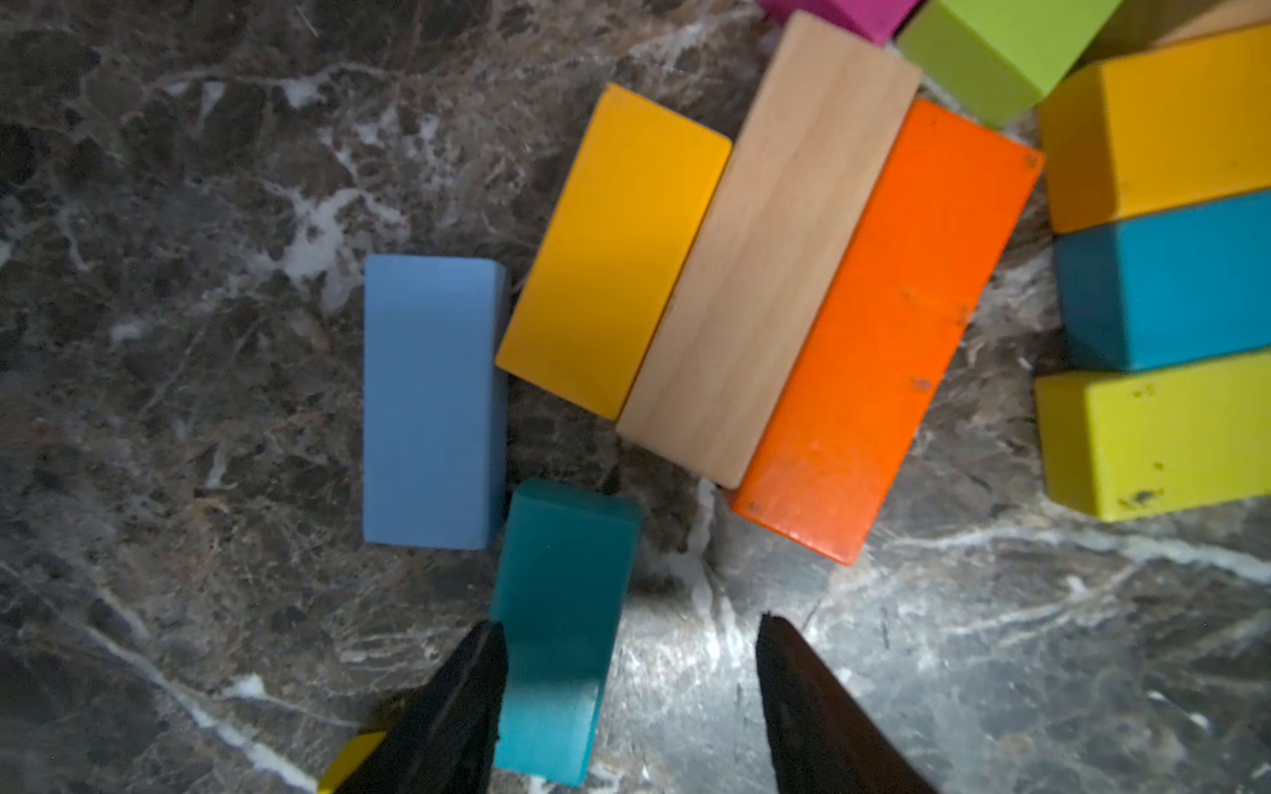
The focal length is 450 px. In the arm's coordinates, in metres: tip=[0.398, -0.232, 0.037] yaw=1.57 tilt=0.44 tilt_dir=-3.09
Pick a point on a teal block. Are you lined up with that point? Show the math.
Teal block: pixel (560, 604)
Where the gripper would land: (625, 626)
Offset right in the image ≈ -0.015 m
Offset up in the image ≈ 0.005 m
Image right, in the arm's axes = (cos(yaw), sin(yaw)) = (cos(1.57), sin(1.57)) = (0.001, 1.000)
Image up, in the arm's axes = (-sin(yaw), cos(yaw)) = (-1.000, 0.001)
Move = offset right × image right + offset up × image up = -0.015 × (0.001, 1.000) + 0.005 × (-1.000, 0.001) = (-0.005, -0.015) m
Goal = tip + move = (0.398, -0.232) + (-0.005, -0.015) = (0.393, -0.247) m
Distance to move = √((-0.005)² + (-0.015)²) = 0.016 m
Lined up (within 0.02 m)? 0.016 < 0.02, so yes
